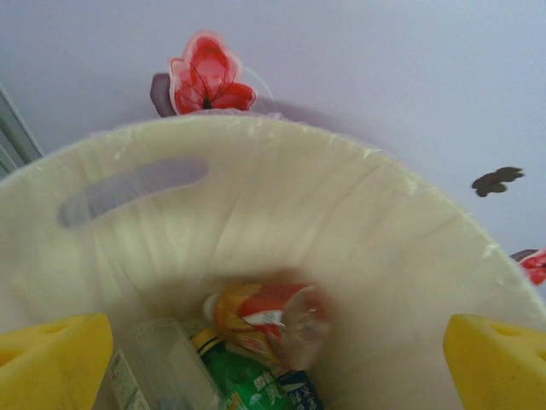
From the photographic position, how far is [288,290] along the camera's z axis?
0.282m

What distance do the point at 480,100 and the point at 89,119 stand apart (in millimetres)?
330

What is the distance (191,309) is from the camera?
0.333 m

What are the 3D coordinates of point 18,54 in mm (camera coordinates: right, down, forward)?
(-203, -119, 264)

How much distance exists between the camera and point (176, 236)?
251 millimetres

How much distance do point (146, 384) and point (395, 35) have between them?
304mm

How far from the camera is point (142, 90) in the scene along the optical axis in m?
0.277

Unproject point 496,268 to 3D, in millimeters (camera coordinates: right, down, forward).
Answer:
(106, 30, 158)

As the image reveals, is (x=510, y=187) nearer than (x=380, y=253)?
No

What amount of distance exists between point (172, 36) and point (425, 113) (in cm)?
19.5

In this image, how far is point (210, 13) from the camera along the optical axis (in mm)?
219

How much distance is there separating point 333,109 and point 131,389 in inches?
10.47

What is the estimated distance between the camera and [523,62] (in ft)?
0.705

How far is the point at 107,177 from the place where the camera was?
0.590 ft

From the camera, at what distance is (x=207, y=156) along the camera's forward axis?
7.98 inches

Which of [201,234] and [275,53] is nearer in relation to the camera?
[275,53]

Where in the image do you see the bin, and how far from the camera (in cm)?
(281,196), 23.1 cm

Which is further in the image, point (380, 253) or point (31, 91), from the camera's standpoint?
point (31, 91)
